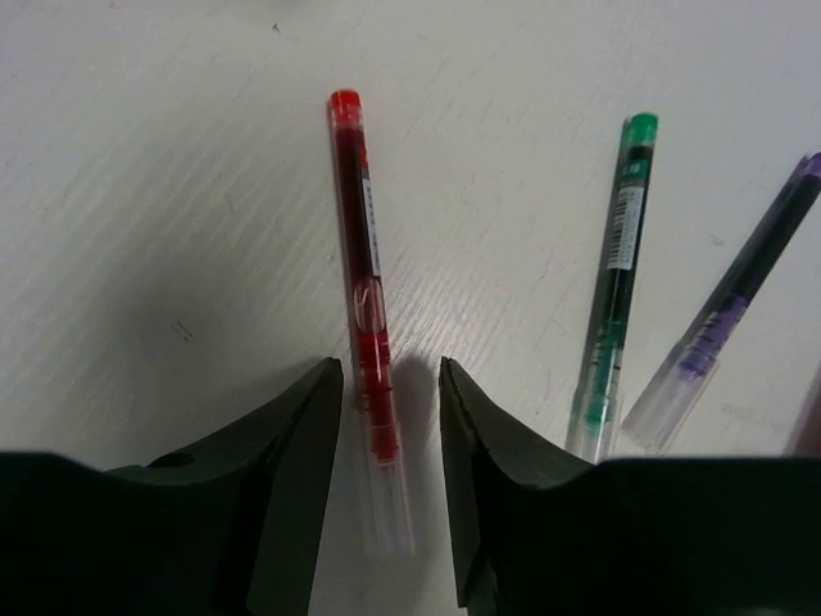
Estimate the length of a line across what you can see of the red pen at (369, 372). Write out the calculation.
Actual size: about 14.4 cm
Edge pixels: (337, 92), (391, 552)
Apparent size = sqrt((391 - 337)^2 + (552 - 92)^2) = 463 px
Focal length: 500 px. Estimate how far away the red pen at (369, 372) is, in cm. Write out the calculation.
Depth = focal length * actual size / apparent size = 500 * 14.4 / 463 = 15.6 cm
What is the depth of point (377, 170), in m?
0.162
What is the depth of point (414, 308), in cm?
16.2
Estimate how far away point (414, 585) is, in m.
0.155
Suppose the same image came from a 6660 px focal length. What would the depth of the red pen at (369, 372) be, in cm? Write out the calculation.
Depth = focal length * actual size / apparent size = 6660 * 14.4 / 463 = 207.1 cm
